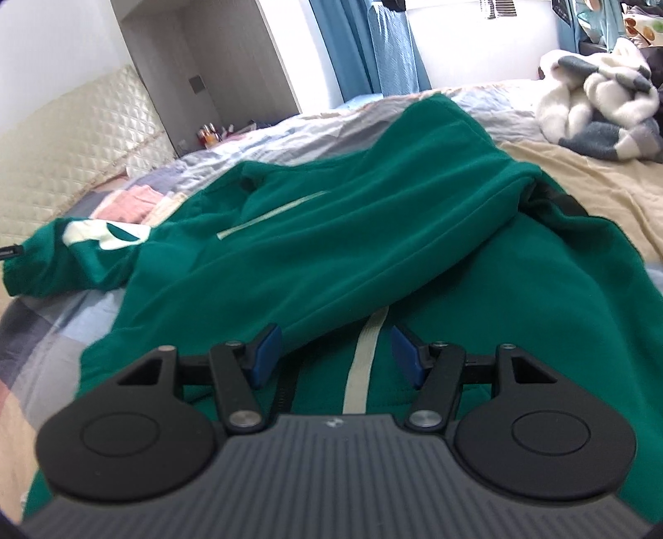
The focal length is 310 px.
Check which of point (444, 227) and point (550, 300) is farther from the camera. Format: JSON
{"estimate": "point (444, 227)"}
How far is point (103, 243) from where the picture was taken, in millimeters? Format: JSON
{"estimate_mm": 448}
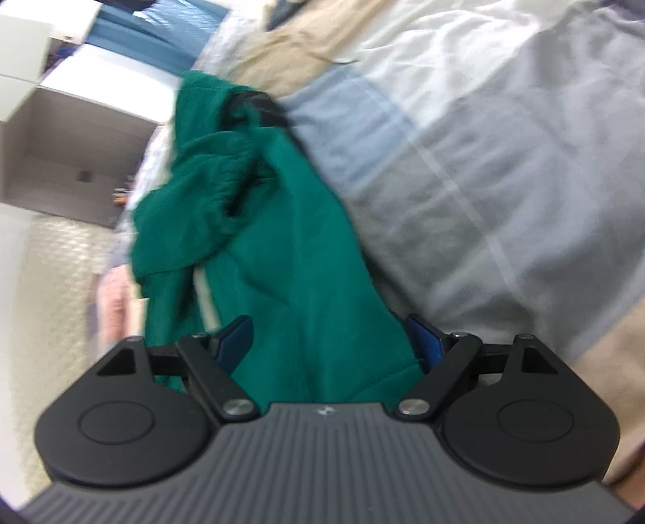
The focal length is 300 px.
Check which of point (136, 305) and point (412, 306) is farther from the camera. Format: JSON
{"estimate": "point (136, 305)"}
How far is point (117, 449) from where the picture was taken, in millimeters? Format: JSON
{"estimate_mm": 36}
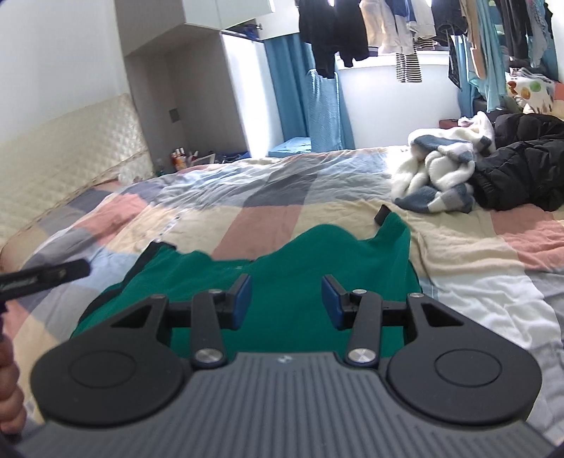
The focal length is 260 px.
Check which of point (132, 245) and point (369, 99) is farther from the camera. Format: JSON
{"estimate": "point (369, 99)"}
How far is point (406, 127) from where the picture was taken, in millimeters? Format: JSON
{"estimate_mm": 2043}
